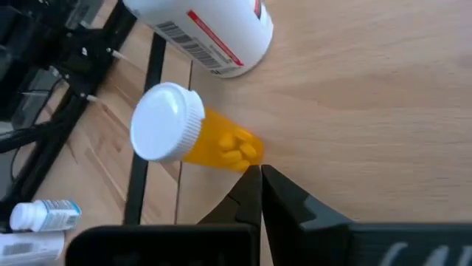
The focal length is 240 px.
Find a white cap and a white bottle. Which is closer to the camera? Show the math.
White cap: at (167, 117), depth ≈ 8.2 cm
White bottle: at (43, 215), depth ≈ 38.6 cm
Comparison: 8.2 < 38.6
Answer: white cap
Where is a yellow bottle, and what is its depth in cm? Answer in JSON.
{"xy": [181, 131], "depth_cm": 8.1}
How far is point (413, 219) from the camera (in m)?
0.089
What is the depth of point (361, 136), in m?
0.105
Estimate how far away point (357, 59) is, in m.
0.113
